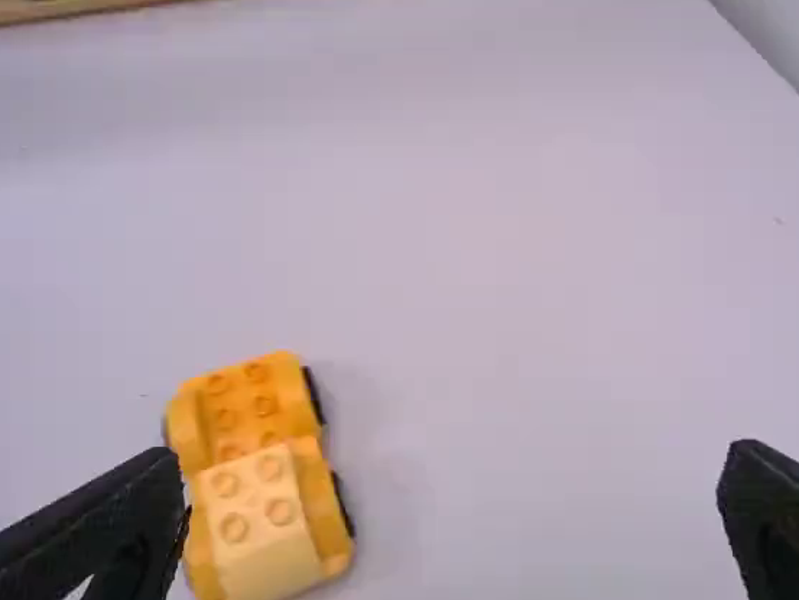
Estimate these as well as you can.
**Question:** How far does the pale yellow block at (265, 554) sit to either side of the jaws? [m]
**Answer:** 0.065 m to the left

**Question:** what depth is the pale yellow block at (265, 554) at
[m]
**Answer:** approx. 0.194 m

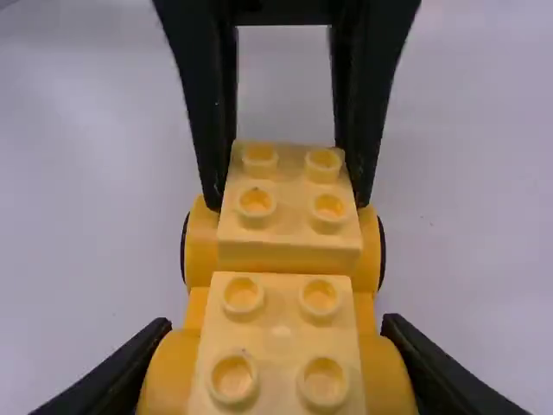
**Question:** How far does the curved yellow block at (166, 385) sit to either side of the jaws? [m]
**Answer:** 0.022 m to the left

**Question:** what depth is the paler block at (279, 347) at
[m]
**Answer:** approx. 0.066 m

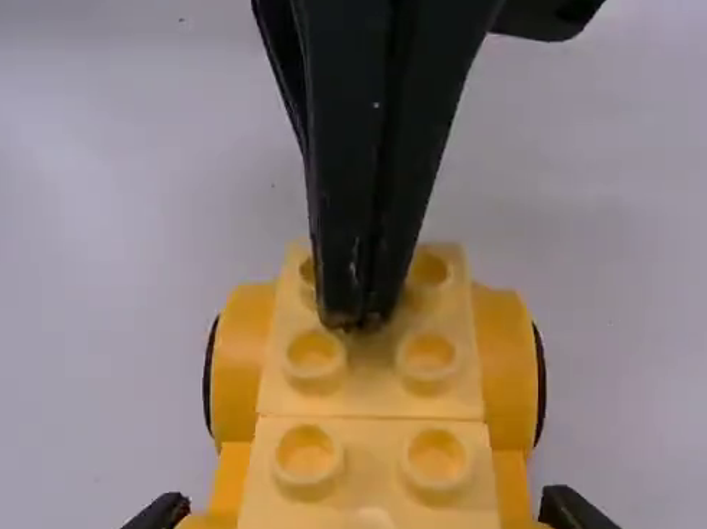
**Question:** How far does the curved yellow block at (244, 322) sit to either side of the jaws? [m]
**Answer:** 0.022 m to the left

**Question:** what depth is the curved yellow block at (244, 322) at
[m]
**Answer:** approx. 0.096 m

